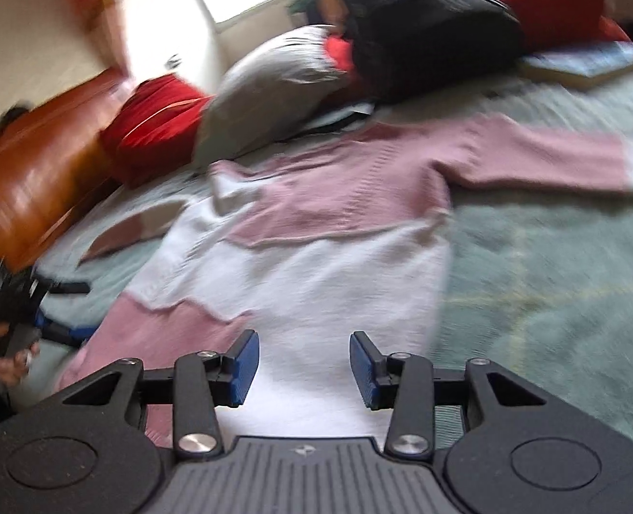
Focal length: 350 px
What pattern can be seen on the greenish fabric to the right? It has pale yellowish lines that cross each other.
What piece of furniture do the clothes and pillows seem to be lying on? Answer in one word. Bed
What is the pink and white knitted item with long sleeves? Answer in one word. Sweater
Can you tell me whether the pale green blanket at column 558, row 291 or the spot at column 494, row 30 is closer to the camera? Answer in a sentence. It looks like the pale green blanket at column 558, row 291 is nearer.
